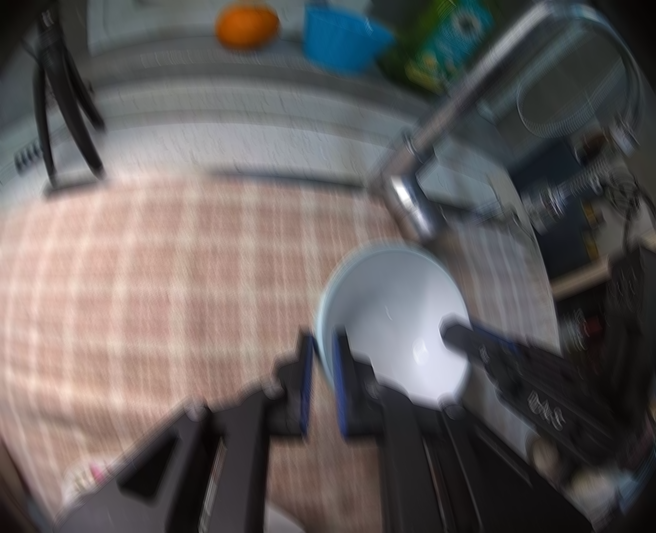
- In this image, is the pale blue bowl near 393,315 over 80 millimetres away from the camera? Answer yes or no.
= Yes
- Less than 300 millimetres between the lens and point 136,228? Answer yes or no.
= Yes
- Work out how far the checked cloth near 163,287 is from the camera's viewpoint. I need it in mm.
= 148
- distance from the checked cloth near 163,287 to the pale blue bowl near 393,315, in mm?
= 162
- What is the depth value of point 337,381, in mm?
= 86
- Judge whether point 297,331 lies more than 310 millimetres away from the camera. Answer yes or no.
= No
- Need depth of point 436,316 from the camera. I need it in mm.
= 168
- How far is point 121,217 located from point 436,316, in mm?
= 258
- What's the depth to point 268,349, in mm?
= 160
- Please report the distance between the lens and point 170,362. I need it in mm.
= 133
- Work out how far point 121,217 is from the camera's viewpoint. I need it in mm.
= 152
